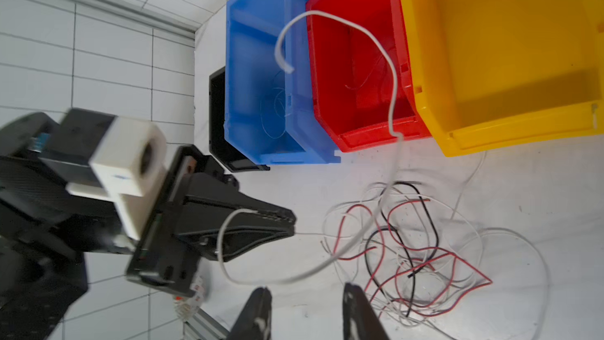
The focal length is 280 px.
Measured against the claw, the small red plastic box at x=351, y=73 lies right.
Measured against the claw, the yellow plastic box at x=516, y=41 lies right.
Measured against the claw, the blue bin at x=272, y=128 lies left.
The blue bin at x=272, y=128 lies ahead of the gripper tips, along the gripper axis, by 36.4 centimeters.
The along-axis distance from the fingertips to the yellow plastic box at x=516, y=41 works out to 20.7 centimeters.
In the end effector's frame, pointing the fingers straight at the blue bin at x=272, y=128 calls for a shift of 6.1 centimeters left and 9.8 centimeters down.
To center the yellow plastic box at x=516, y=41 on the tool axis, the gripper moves 19.2 centimeters right and 5.3 centimeters up.
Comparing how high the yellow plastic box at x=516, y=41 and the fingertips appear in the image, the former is higher.
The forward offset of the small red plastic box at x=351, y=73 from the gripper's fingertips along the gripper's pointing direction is 31.9 centimeters.
